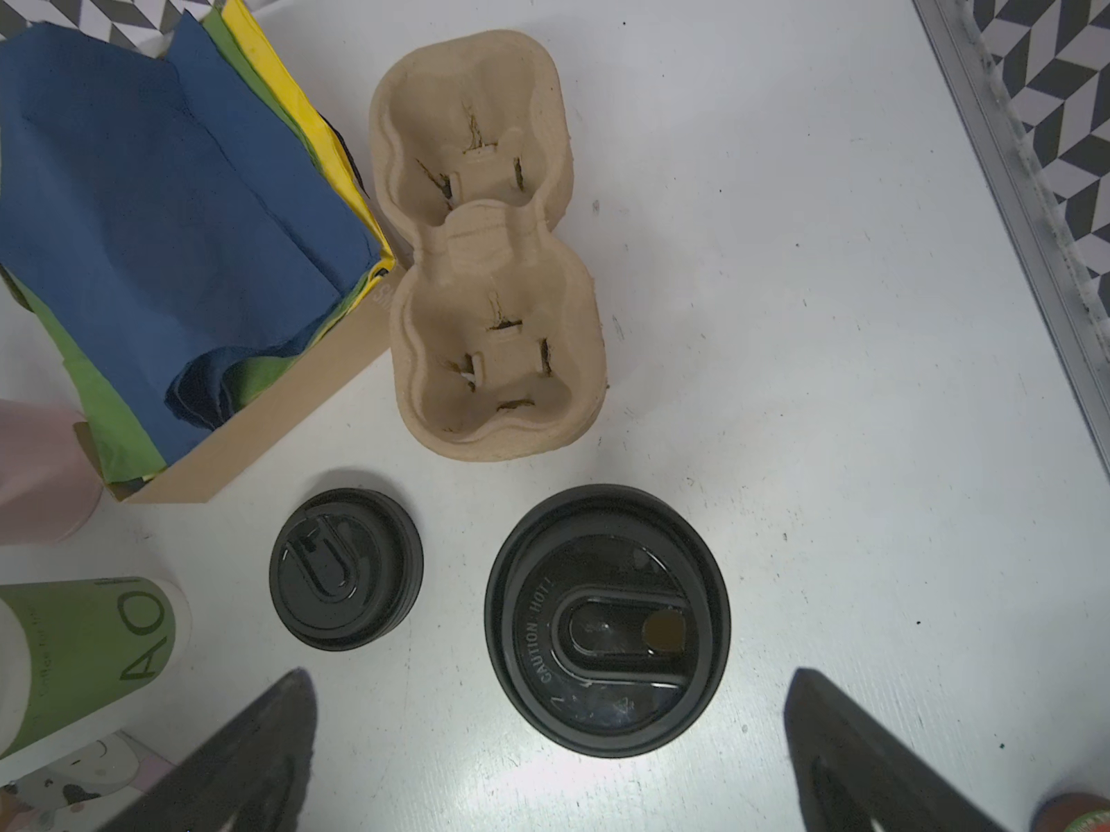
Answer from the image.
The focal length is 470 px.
[request] How far does the loose black lid lie from the point of view of this shot? I need it in inches. Return JSON.
[reply] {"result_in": 10}
[request] In the real world, how wide is the loose black lid? I need it in inches. Return JSON.
[reply] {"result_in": 3}
